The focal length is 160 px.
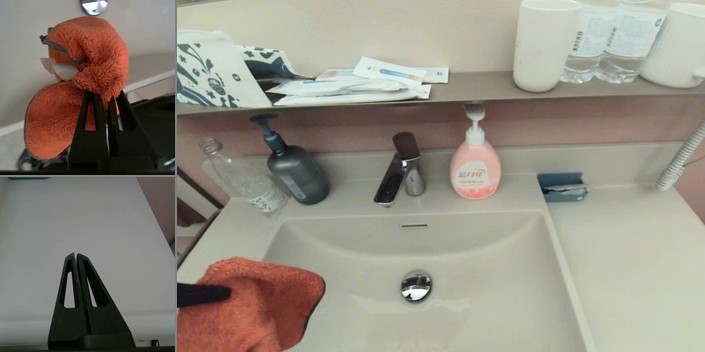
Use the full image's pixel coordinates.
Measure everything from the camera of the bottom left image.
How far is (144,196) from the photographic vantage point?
1.446ft

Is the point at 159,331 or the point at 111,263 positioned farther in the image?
the point at 111,263

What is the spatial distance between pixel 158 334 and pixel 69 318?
0.243m

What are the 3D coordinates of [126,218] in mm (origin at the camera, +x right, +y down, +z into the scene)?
(91, -109, 389)

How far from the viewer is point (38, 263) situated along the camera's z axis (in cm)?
29.7

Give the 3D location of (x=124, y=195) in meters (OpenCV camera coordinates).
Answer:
(0.099, -0.187, 0.437)

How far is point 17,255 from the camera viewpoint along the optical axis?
300 millimetres

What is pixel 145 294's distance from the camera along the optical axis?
291 millimetres

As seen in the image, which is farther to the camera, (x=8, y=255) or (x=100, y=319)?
(x=8, y=255)

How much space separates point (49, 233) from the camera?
1.112 feet

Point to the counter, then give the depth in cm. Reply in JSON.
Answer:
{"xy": [67, 220], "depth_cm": 36.5}

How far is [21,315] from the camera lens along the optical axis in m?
0.242

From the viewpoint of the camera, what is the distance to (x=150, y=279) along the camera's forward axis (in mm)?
309

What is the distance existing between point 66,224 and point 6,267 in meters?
0.163

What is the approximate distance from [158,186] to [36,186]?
443 millimetres

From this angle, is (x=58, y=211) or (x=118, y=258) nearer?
(x=118, y=258)

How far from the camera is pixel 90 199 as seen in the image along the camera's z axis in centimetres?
41.3

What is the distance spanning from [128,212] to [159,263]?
5.86 inches
